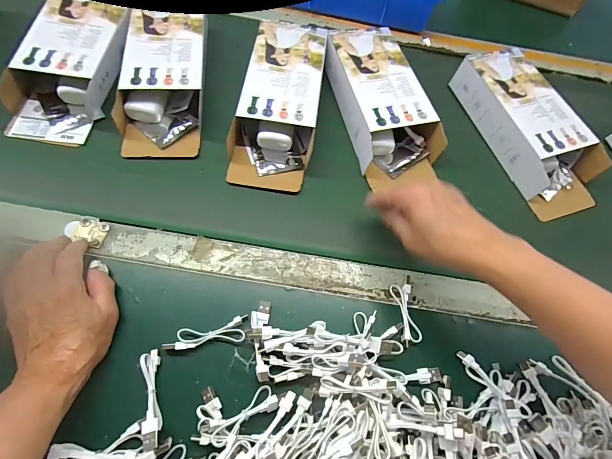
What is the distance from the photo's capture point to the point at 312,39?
475 mm

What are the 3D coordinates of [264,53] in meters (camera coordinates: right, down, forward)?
(-0.057, -0.237, 0.452)

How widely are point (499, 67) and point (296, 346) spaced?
482mm

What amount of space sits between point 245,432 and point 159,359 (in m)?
0.105

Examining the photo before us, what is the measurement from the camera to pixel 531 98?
1.525 feet

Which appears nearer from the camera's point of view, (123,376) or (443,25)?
(123,376)

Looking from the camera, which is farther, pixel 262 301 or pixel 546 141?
pixel 546 141

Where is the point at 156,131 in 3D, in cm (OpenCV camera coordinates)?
(-19.6, -12.9, 44.0)

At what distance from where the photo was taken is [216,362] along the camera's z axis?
324 mm

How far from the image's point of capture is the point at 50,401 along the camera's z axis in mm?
258

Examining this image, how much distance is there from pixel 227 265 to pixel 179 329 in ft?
0.273

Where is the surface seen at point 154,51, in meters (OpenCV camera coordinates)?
(-0.195, -0.229, 0.431)

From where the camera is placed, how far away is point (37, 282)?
0.945 ft

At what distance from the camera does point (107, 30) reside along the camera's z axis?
433mm

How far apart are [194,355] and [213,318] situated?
0.038 meters

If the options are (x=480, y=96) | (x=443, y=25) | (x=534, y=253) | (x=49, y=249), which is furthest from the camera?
(x=443, y=25)

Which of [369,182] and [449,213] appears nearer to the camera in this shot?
[449,213]

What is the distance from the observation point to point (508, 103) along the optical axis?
453 millimetres

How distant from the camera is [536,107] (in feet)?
1.495

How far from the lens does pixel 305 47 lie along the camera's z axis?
1.528ft

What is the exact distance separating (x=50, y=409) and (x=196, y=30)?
45.7cm

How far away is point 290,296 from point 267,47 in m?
0.338

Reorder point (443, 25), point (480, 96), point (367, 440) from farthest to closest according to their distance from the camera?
1. point (443, 25)
2. point (480, 96)
3. point (367, 440)
